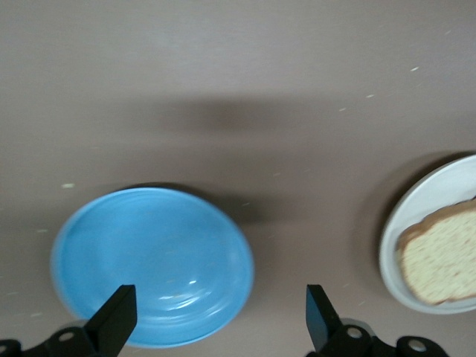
how far is the blue plate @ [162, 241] in front of gripper along the direction its pointing
1: 21 centimeters 2: 14 centimeters
Answer:
2
Is the target, the blue plate, left or right of where the fingers are?
1: left 2: right
Answer:
1
You're trying to reach the bread slice. Move left or right?
1: right 2: left
Answer:
1
